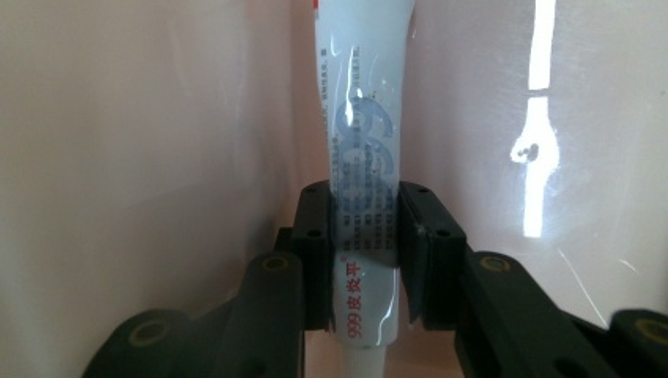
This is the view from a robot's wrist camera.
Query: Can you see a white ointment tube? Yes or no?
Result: yes
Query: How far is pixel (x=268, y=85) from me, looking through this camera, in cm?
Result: 14.8
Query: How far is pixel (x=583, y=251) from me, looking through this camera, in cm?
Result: 13.0
